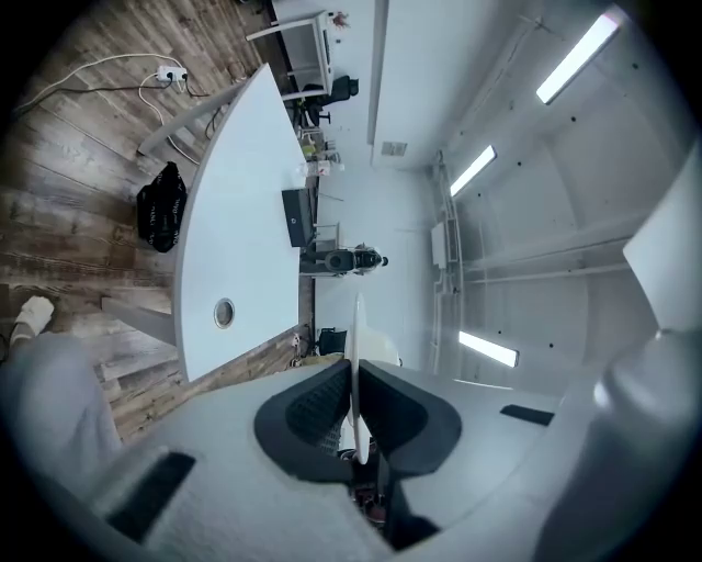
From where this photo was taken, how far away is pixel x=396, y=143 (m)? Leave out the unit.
2.64

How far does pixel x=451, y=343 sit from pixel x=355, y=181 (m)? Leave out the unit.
4.06

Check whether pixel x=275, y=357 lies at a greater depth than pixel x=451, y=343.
No

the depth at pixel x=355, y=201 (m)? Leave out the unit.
3.38

